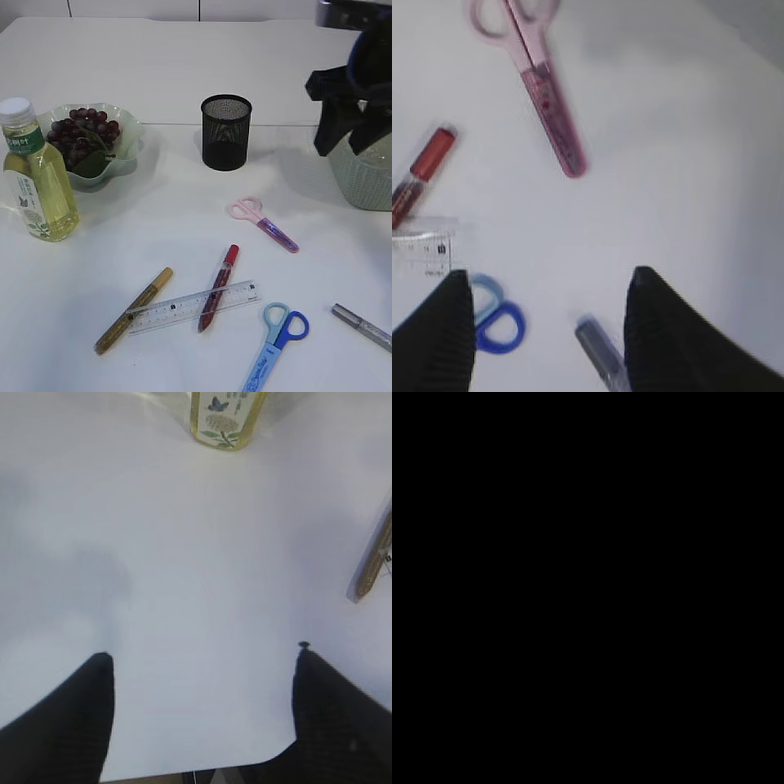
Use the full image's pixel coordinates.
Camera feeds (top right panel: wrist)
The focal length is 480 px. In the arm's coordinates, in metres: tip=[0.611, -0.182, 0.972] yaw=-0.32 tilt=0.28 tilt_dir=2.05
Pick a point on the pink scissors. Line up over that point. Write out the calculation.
Pink scissors: pixel (535, 60)
Spot straight below the gripper: (600, 157)
Offset right in the image ≈ -0.040 m
Offset up in the image ≈ 0.056 m
Image right, in the arm's axes = (cos(yaw), sin(yaw)) = (cos(-0.32), sin(-0.32)) = (0.949, -0.315)
Image up, in the arm's axes = (-sin(yaw), cos(yaw)) = (0.315, 0.949)
Move = offset right · image right + offset up · image up = -0.040 · (0.949, -0.315) + 0.056 · (0.315, 0.949) = (-0.020, 0.066) m
New position = tip + move = (0.611, -0.182) + (-0.020, 0.066) = (0.591, -0.116) m
Length of the move = √((-0.020)² + 0.066²) = 0.069 m
Lined up already (within 0.02 m)? 0.069 ≥ 0.02, so no
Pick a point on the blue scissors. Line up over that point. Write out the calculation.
Blue scissors: pixel (492, 323)
Spot straight below the gripper: (600, 157)
Offset right in the image ≈ -0.066 m
Offset up in the image ≈ -0.109 m
Image right, in the arm's axes = (cos(yaw), sin(yaw)) = (cos(-0.32), sin(-0.32)) = (0.949, -0.315)
Image up, in the arm's axes = (-sin(yaw), cos(yaw)) = (0.315, 0.949)
Move = offset right · image right + offset up · image up = -0.066 · (0.949, -0.315) + (-0.109) · (0.315, 0.949) = (-0.097, -0.083) m
New position = tip + move = (0.611, -0.182) + (-0.097, -0.083) = (0.514, -0.265) m
Length of the move = √((-0.097)² + (-0.083)²) = 0.128 m
Lined up already (within 0.02 m)? 0.128 ≥ 0.02, so no
